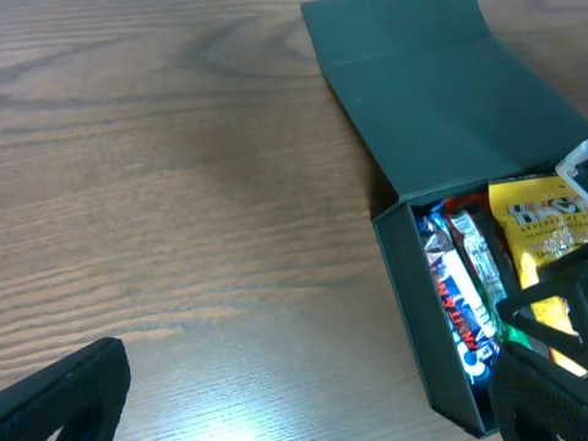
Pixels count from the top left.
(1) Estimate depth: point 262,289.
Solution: Around 0.360 meters.
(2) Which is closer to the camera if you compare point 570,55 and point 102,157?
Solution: Point 102,157 is in front.
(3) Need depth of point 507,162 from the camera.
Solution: Depth: 0.322 meters.
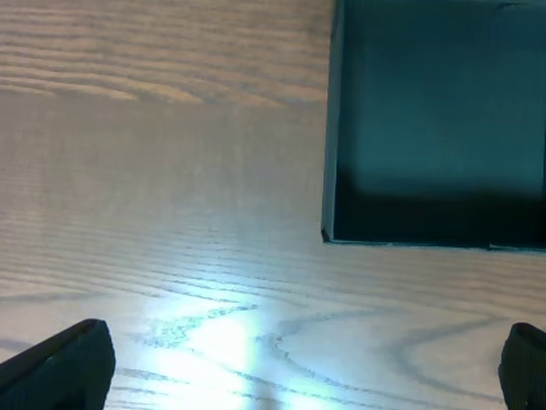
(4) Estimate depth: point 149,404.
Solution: Around 0.405 meters.
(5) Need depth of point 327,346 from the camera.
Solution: Depth: 0.388 meters.
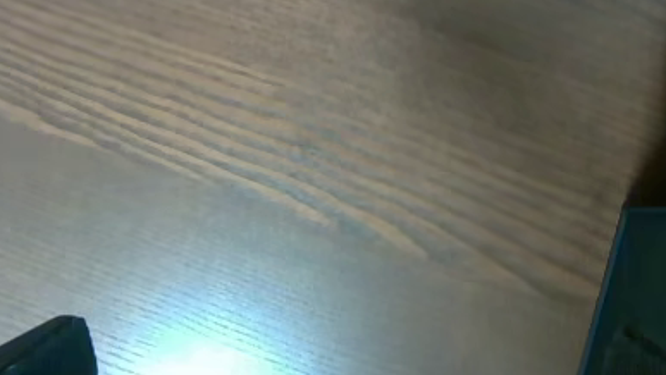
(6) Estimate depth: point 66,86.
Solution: Around 0.359 meters.
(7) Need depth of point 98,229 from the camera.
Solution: Depth: 0.355 meters.
